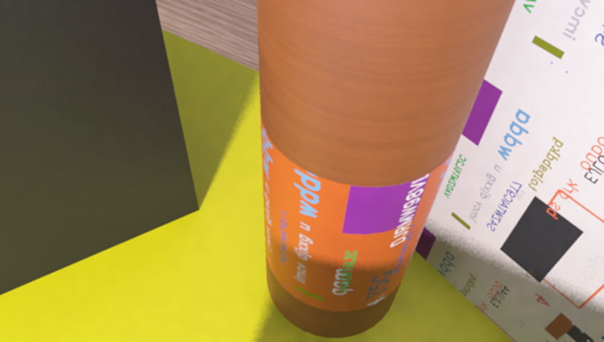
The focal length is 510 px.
**How far away from the viewer does the spot at pixel x=565, y=226 sit? Answer in centimeters.**
24.3

**Could you check which is nearer to the camera, the spot at pixel x=150, y=216 or the spot at pixel x=556, y=230?**
spot at pixel x=556, y=230

**is the camera less than 9 cm away from the spot at pixel x=580, y=76
True or false?**
false

**Between the spot at pixel x=565, y=226 and the spot at pixel x=498, y=182, how far is it? Answer in centimeters.**
3.8

**Tell me the distance from the camera to the spot at pixel x=449, y=336. Answer in centimeters.**
32.2

**What is the distance between the camera and the spot at pixel x=498, y=182? Answer in centimeters.**
26.3

**The spot at pixel x=449, y=336 to the spot at pixel x=150, y=216, how far? Answer in centimeters.**
21.1

**Estimate the real-world distance between the spot at pixel x=580, y=76 and the spot at pixel x=123, y=303. Answer in centimeters.**
28.4

